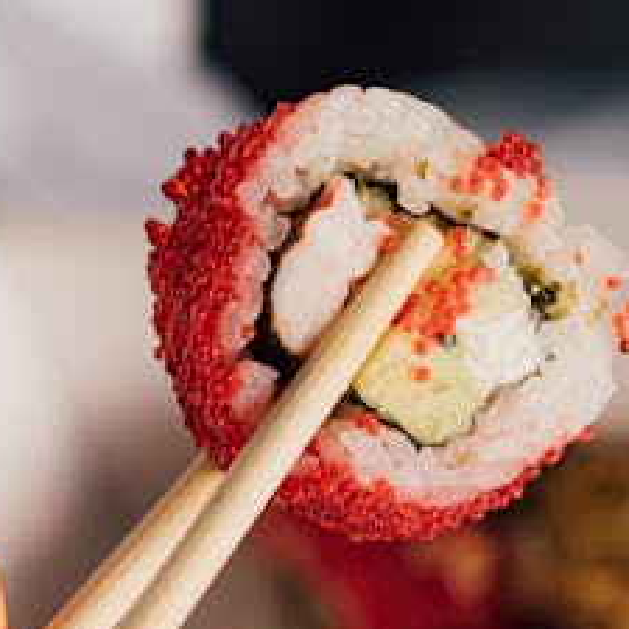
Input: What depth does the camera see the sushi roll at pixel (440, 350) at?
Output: 27 cm.
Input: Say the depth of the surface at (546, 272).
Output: 27 cm.
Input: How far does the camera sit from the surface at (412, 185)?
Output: 27 cm.
